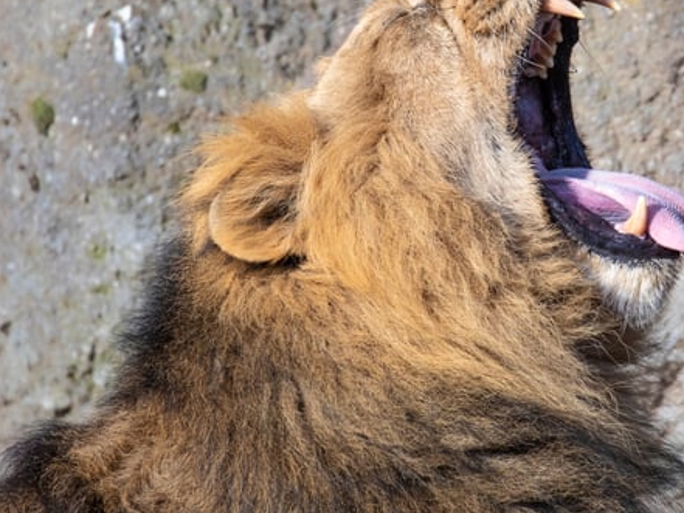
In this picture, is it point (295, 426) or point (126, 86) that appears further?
point (126, 86)

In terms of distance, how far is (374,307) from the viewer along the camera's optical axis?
19.1 ft

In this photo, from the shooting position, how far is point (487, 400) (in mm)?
5863

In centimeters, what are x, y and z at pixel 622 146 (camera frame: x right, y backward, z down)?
(103, -1039, -41)

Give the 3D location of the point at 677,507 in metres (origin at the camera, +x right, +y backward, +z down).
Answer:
(0.80, -6.73, 0.60)

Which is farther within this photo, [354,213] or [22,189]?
[22,189]

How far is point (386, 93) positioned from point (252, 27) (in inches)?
195

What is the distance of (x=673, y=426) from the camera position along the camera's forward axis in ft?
32.7

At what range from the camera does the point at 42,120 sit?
11.5 meters

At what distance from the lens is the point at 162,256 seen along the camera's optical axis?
666 centimetres

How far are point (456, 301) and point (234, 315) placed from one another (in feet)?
1.52

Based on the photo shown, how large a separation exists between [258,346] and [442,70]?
3.34 feet

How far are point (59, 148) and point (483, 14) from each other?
16.4ft

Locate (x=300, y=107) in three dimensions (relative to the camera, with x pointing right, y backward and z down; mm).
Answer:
(-96, -6505, -342)

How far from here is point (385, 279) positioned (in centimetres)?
582

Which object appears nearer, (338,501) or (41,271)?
(338,501)

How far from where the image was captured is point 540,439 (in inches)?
234

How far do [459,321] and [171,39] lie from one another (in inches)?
221

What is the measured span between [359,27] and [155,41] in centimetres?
455

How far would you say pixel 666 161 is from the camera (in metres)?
10.2

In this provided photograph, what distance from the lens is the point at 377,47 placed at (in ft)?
21.8
